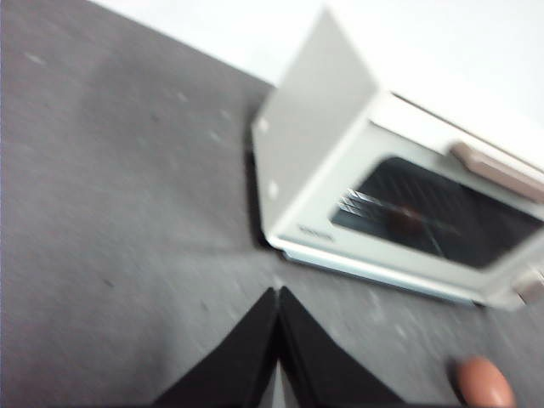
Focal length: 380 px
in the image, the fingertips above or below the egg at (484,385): above
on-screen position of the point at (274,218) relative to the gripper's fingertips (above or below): above
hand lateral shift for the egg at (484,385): right by 7.8 in
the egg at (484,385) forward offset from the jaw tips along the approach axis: 7.3 in
